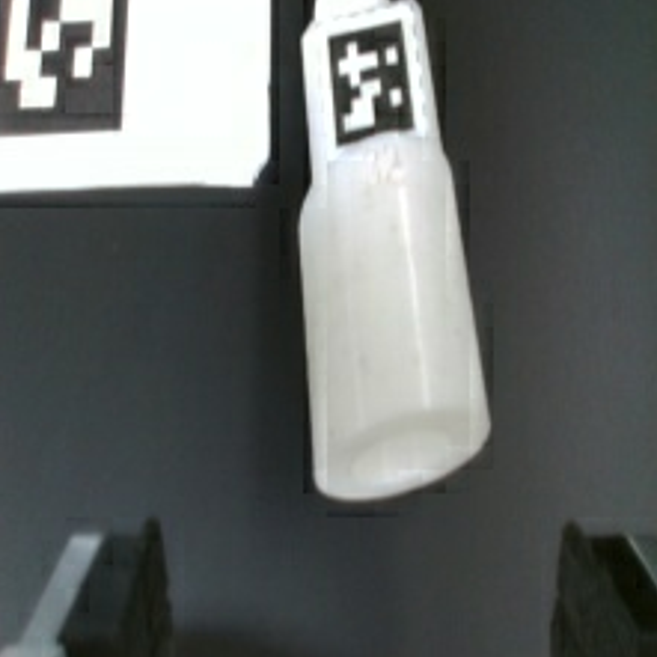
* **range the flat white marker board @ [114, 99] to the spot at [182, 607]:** 9.6 centimeters
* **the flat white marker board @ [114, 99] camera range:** 15.9 centimeters
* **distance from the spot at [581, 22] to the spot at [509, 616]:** 11.5 centimeters
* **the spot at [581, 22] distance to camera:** 16.2 centimeters
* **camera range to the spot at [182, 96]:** 15.9 centimeters
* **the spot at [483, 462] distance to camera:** 14.0 centimeters
